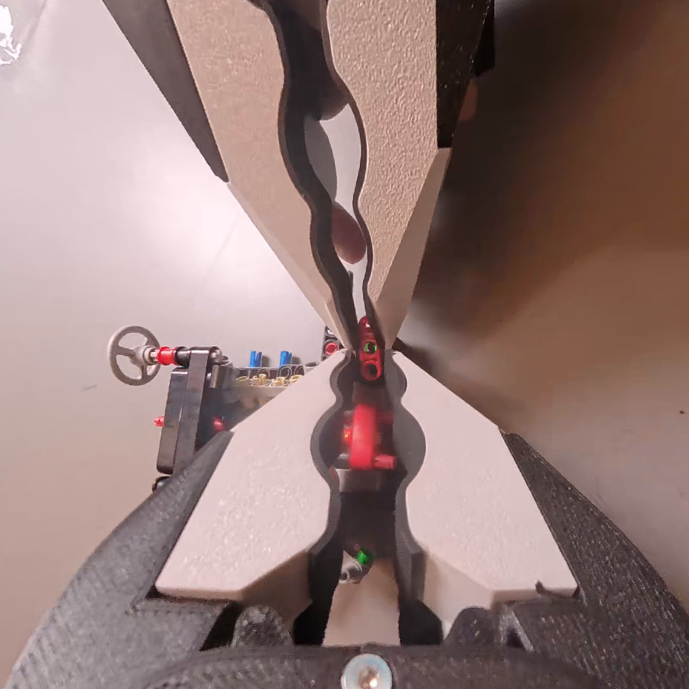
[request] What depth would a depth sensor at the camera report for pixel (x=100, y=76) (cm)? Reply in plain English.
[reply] The camera is 29.4 centimeters from pixel (x=100, y=76).
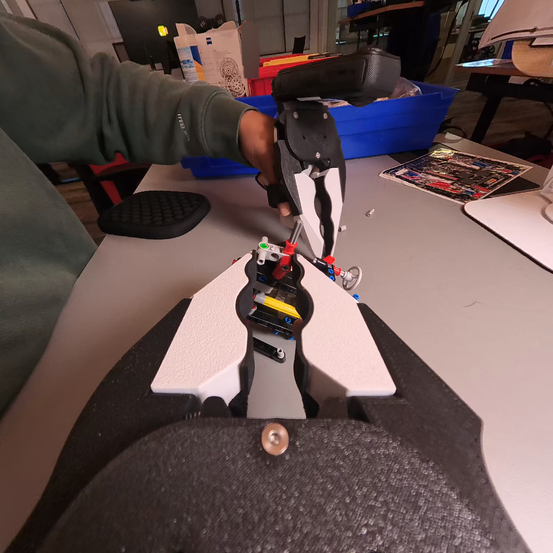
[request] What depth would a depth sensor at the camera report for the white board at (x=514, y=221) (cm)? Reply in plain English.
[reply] The camera is 29.9 centimeters from the white board at (x=514, y=221).
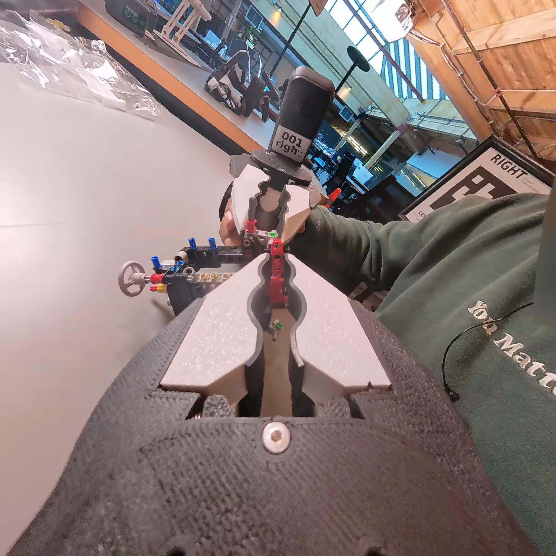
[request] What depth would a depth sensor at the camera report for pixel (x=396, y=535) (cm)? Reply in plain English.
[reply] The camera is 3.8 centimeters from pixel (x=396, y=535).
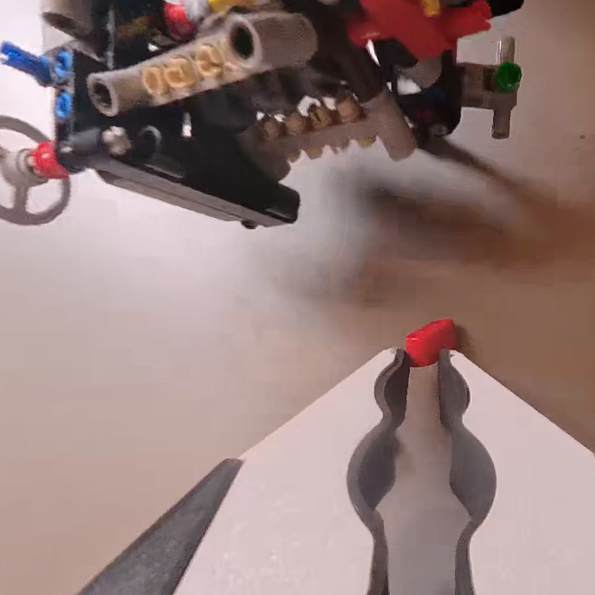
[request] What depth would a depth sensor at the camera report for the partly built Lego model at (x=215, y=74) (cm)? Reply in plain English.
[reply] The camera is 12.2 centimeters from the partly built Lego model at (x=215, y=74).
